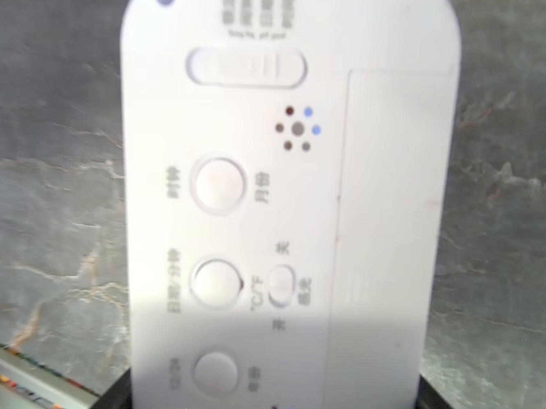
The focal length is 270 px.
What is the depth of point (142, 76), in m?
0.062
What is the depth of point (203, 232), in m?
0.066
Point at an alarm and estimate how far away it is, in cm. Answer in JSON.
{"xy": [274, 229], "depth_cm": 6.6}
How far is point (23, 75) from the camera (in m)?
0.194
